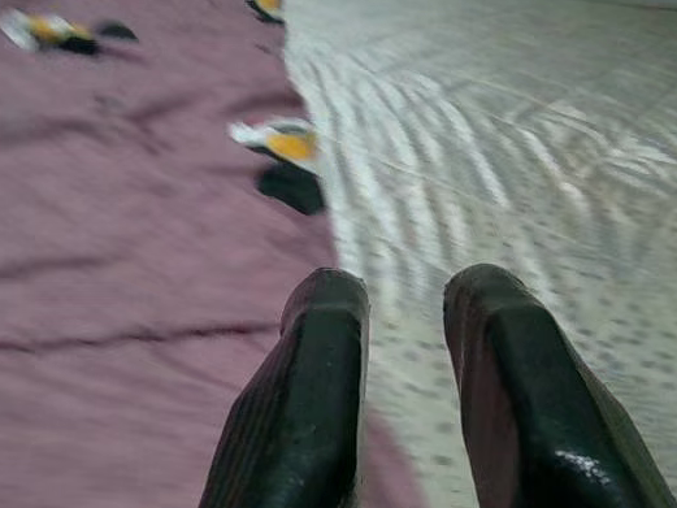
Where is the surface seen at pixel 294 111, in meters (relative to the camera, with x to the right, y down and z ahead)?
(-0.042, -0.135, 0.508)

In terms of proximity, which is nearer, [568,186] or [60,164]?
[60,164]

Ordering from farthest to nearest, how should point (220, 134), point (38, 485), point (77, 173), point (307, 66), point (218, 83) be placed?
point (307, 66)
point (218, 83)
point (220, 134)
point (77, 173)
point (38, 485)

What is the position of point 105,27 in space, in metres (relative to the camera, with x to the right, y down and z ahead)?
(-0.265, -0.258, 0.622)

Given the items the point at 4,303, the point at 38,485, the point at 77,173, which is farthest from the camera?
the point at 77,173

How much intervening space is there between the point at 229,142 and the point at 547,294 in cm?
26.1

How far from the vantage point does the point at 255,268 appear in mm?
298

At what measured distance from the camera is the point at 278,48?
26.59 inches

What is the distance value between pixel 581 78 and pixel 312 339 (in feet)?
2.704

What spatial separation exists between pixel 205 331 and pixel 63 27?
51.0 cm

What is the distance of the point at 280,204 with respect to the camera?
369mm

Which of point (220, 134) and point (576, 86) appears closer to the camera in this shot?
point (220, 134)

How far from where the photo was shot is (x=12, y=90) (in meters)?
0.466

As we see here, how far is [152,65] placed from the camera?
1.776ft

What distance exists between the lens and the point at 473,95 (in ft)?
2.129

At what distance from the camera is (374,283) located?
342 millimetres

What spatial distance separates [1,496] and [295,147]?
0.294m

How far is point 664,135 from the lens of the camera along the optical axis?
2.013 feet

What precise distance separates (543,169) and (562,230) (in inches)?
4.21

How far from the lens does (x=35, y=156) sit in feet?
1.230

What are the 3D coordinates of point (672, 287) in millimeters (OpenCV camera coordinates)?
(240, 24, 370)

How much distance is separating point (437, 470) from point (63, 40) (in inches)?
22.39

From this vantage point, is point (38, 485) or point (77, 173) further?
point (77, 173)
